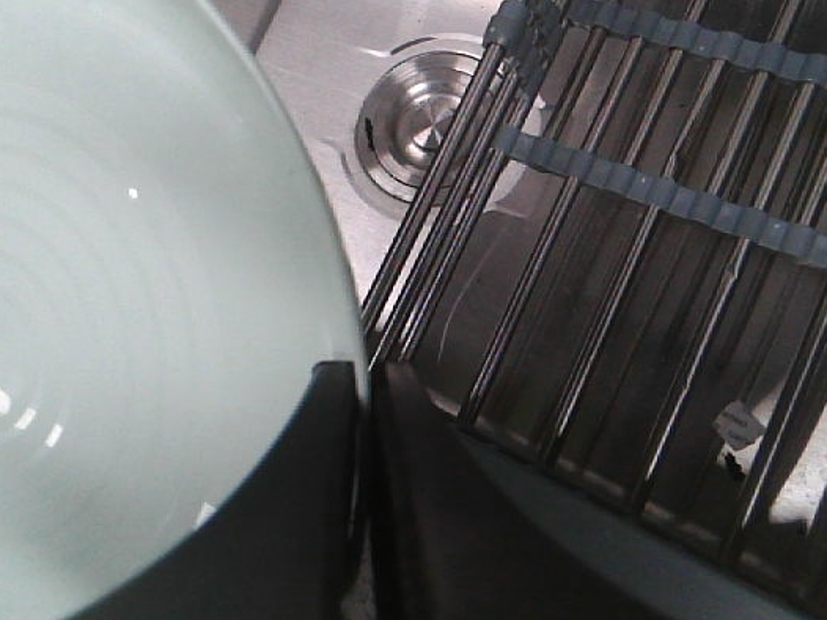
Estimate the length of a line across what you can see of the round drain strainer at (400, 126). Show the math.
Actual span ~ 9.5 cm
Opposite edges: (374, 179), (439, 50)
Span in pixels = sqrt((439 - 374)**2 + (179 - 50)**2) = 144 px
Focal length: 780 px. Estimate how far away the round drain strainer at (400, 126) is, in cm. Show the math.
Distance = focal length * actual span / span in pixels = 780 * 9.5 / 144 = 51.5 cm
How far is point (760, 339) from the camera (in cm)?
40.9
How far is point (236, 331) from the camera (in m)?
0.135
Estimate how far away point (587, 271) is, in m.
0.439
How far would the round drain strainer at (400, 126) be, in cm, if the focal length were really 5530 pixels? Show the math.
Distance = focal length * actual span / span in pixels = 5530 * 9.5 / 144 = 364.8 cm
